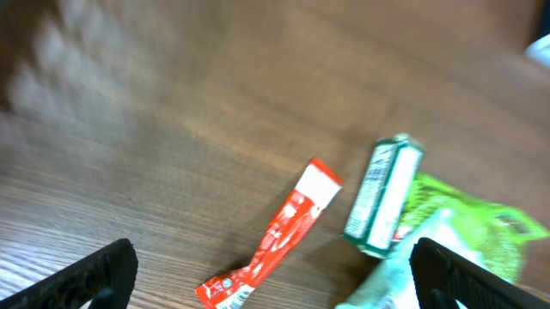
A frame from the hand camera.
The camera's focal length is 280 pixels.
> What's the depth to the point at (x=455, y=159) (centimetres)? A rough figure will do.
28 centimetres
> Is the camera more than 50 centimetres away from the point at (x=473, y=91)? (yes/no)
no
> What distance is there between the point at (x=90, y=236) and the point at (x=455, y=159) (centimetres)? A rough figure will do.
33 centimetres
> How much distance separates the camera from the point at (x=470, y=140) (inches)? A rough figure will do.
11 inches
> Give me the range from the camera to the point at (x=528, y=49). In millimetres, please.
303 millimetres
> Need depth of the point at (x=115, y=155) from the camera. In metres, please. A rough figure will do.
0.21 metres
